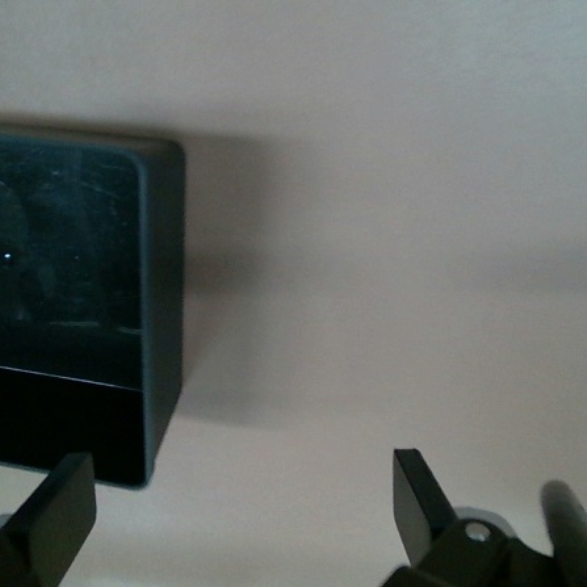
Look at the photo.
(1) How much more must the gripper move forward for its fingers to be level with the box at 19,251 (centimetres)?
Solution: ~25.1cm.
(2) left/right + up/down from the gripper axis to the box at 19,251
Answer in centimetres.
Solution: Left 19.5cm; up 4.9cm.
